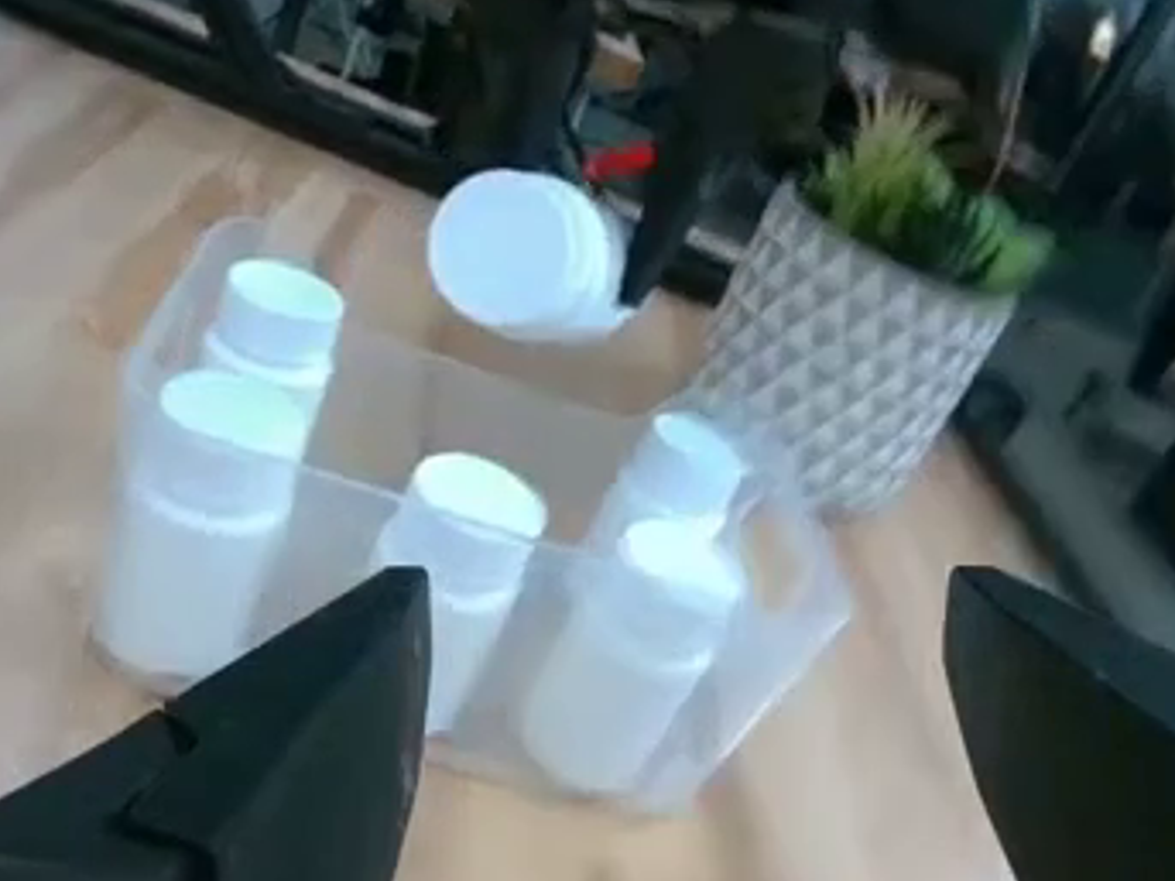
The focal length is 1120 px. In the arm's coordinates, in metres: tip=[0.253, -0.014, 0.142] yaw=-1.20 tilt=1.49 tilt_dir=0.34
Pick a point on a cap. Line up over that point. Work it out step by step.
Cap: pixel (467, 522)
Where the gripper would land: below the image
Gap right in the image: about -0.016 m
Gap up in the image: about 0.145 m
Image right, in the arm's axes = (cos(yaw), sin(yaw)) = (cos(-1.20), sin(-1.20)) = (0.362, -0.932)
Image up, in the arm's axes = (-sin(yaw), cos(yaw)) = (0.932, 0.362)
Move = gap right * image right + gap up * image up = -0.016 * (0.362, -0.932) + 0.145 * (0.932, 0.362) = (0.129, 0.067) m
New position = tip + move = (0.253, -0.014) + (0.129, 0.067) = (0.382, 0.053) m
Distance to move = sqrt(0.129^2 + 0.067^2) = 0.145 m
Lined up before moving (within 0.02 m)? 0.145 >= 0.02, so no
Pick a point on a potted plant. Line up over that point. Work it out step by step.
Potted plant: pixel (895, 258)
Where the gripper would land: below the image
Gap right in the image: about 0.147 m
Gap up in the image: about 0.417 m
Image right, in the arm's axes = (cos(yaw), sin(yaw)) = (cos(-1.20), sin(-1.20)) = (0.362, -0.932)
Image up, in the arm's axes = (-sin(yaw), cos(yaw)) = (0.932, 0.362)
Move = gap right * image right + gap up * image up = 0.147 * (0.362, -0.932) + 0.417 * (0.932, 0.362) = (0.442, 0.014) m
New position = tip + move = (0.253, -0.014) + (0.442, 0.014) = (0.695, 0.000) m
Distance to move = sqrt(0.442^2 + 0.014^2) = 0.442 m
Lined up before moving (within 0.02 m)? 0.442 >= 0.02, so no
